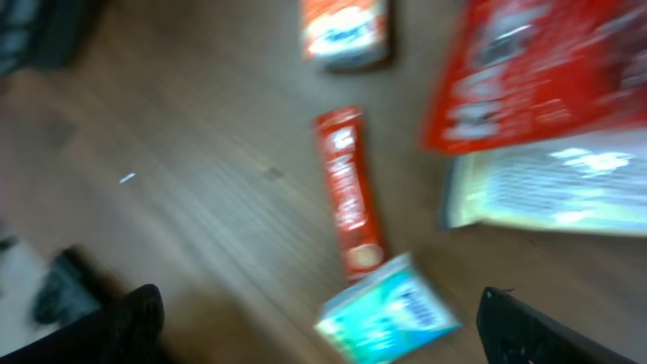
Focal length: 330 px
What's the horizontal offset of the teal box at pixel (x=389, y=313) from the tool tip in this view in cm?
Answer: 4.2 to the right
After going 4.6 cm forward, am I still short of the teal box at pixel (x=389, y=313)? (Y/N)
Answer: Y
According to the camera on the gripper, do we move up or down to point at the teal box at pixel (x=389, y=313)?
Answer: down
